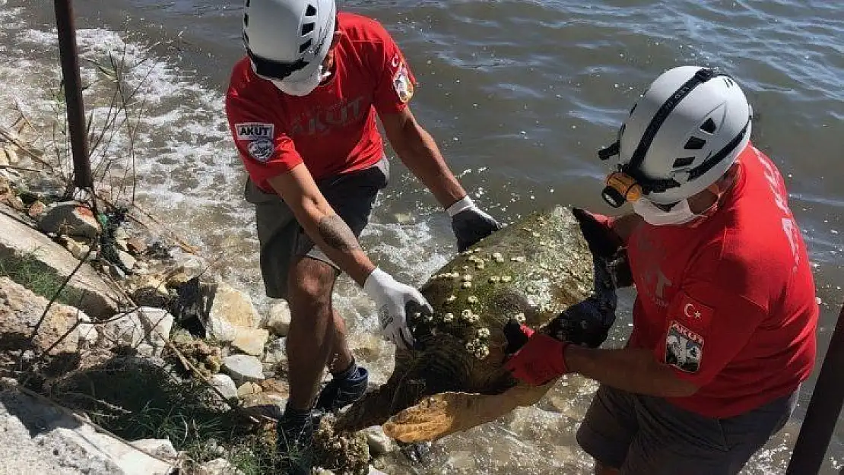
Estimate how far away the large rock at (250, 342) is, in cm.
428.9
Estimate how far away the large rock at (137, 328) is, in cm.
373.8
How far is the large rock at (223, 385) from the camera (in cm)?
377.0
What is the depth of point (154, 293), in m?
4.22
